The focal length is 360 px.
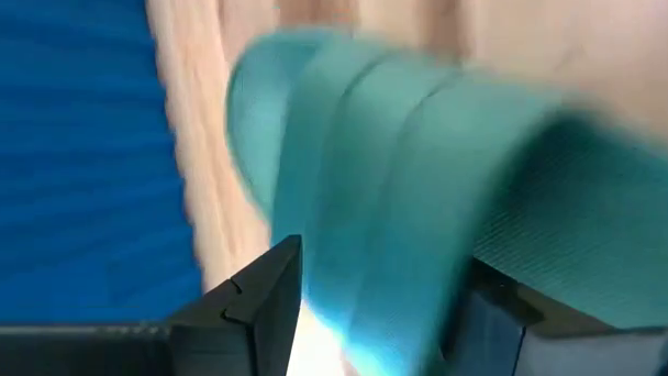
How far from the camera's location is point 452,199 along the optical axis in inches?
3.08

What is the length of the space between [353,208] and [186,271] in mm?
174

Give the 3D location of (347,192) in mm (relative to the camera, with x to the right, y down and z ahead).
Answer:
(4, 1, 100)

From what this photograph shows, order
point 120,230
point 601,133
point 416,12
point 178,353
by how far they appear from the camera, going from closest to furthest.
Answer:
1. point 178,353
2. point 601,133
3. point 416,12
4. point 120,230

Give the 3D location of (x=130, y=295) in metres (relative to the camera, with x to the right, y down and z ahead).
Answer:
(-0.115, 0.060, 0.199)

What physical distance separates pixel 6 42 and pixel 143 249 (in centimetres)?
11.8

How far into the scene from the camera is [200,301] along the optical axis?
0.215 feet

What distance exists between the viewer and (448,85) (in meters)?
0.091

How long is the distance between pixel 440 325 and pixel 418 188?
0.033m

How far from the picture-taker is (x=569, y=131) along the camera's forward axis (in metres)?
0.090

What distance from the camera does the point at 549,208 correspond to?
9.9 cm

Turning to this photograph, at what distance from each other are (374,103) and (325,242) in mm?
42

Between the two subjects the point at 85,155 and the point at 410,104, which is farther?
the point at 85,155

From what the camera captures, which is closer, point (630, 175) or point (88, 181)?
point (630, 175)

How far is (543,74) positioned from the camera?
11.1 centimetres

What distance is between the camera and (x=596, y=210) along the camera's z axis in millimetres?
95

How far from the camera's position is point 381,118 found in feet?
0.304

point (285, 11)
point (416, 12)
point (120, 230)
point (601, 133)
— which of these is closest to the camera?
point (601, 133)

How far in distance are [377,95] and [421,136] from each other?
0.020 meters

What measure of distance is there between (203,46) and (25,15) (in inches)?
3.10

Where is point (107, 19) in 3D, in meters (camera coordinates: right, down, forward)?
(-0.128, -0.095, 0.201)

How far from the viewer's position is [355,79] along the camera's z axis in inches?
4.02

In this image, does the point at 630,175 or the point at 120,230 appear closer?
the point at 630,175
